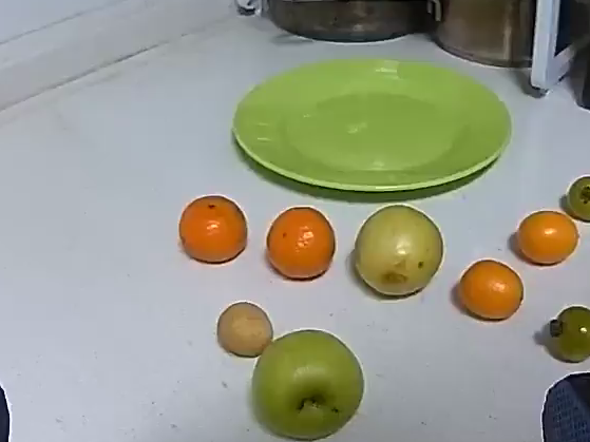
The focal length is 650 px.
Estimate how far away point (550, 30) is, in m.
0.516
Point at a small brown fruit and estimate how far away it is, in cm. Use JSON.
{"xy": [245, 329], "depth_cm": 32.8}
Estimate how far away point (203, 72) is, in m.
0.661
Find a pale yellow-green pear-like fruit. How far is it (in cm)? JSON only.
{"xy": [398, 250], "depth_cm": 34.2}
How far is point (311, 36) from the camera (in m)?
0.718
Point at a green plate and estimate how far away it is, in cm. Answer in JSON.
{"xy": [374, 123], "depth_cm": 53.1}
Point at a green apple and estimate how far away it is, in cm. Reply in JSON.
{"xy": [308, 385], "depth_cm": 27.0}
